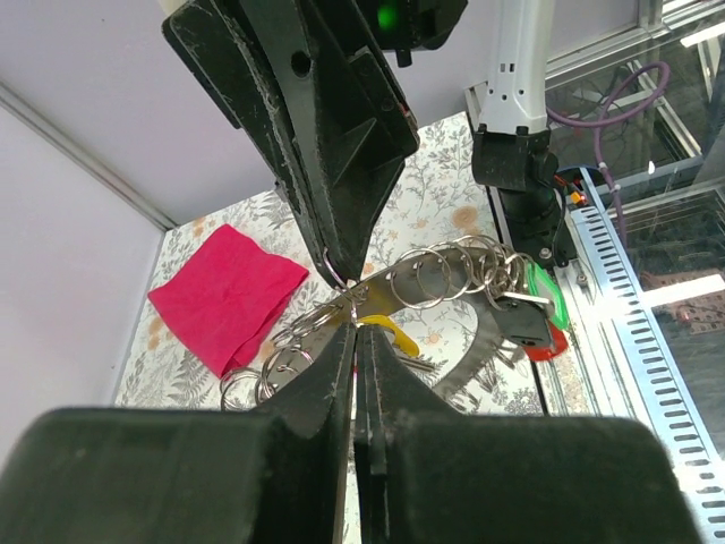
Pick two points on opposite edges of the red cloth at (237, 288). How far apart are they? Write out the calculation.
Real span ~ 21.5 cm
Edge pixels: (183, 343), (271, 255)
Apparent span = sqrt((271 - 183)**2 + (343 - 255)**2) = 124 px
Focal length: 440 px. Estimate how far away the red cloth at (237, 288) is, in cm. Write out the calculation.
Distance from the camera = focal length * real span / apparent span = 440 * 21.5 / 124 = 76.3 cm
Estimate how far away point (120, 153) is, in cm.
89.2
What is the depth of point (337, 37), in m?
0.188
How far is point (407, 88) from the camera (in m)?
0.794
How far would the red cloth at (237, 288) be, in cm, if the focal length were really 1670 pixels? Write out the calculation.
Distance from the camera = focal length * real span / apparent span = 1670 * 21.5 / 124 = 289.6 cm
